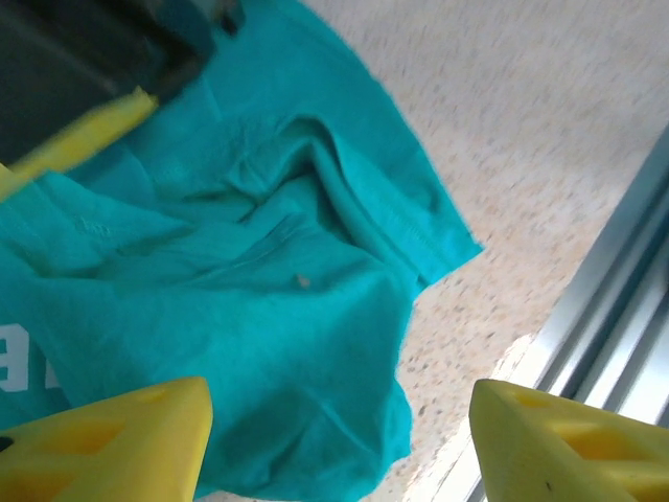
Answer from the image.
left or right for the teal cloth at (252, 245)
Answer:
left
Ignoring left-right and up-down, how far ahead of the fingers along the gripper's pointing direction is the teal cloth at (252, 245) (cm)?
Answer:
11.8 cm
